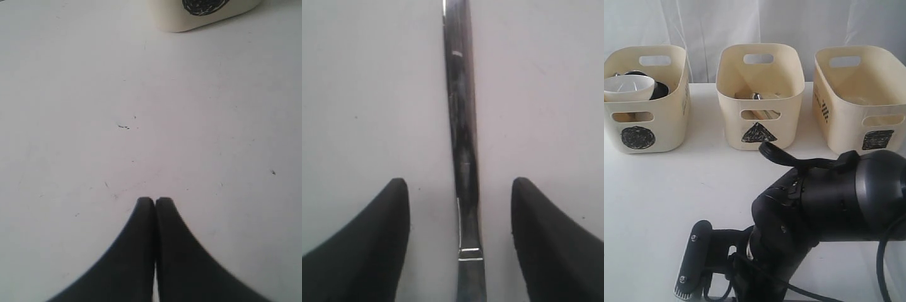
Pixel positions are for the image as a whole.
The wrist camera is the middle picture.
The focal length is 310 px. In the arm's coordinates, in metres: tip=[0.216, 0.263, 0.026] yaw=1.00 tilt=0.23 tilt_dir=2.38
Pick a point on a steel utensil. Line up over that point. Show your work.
Steel utensil: pixel (461, 113)
Spot straight below the gripper: (453, 199)
Offset right in the picture ≈ 0.003 m
Offset up in the picture ≈ 0.040 m
Picture right, in the arm's axes = (cos(yaw), sin(yaw)) = (cos(1.00), sin(1.00)) = (0.540, 0.841)
Picture up, in the arm's axes = (-sin(yaw), cos(yaw)) = (-0.841, 0.540)
Move = offset right × picture right + offset up × picture up = 0.003 × (0.540, 0.841) + 0.040 × (-0.841, 0.540) = (-0.032, 0.024) m
Goal = tip + move = (0.216, 0.263) + (-0.032, 0.024) = (0.184, 0.287) m
Distance to move = √((-0.032)² + 0.024²) = 0.040 m
Lined up before the move (within 0.02 m)? 0.040 ≥ 0.02, so no
